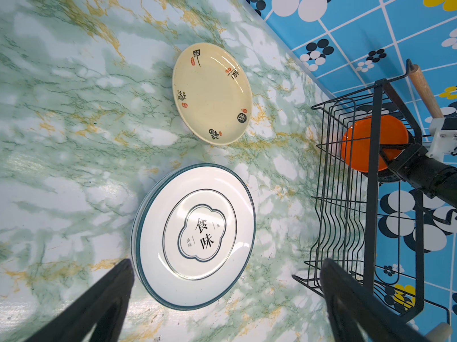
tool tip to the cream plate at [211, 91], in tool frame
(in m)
left by 0.019m, up by 0.039m, forward by 0.277m
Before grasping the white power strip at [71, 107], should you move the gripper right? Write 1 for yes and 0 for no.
not in this picture
